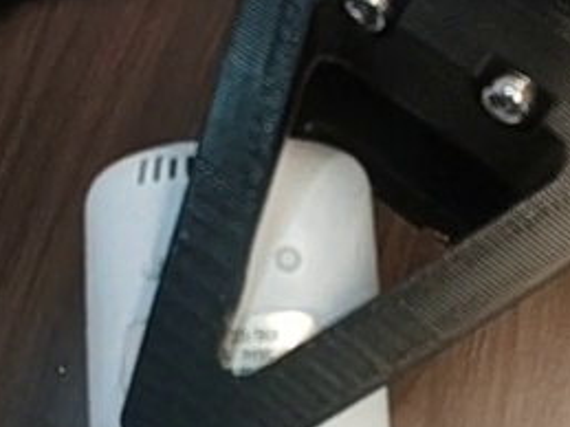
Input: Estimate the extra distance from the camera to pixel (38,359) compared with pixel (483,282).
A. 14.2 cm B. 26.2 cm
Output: A
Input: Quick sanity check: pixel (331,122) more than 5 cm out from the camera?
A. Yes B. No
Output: A
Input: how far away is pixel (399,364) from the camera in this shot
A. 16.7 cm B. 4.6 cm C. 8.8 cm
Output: C
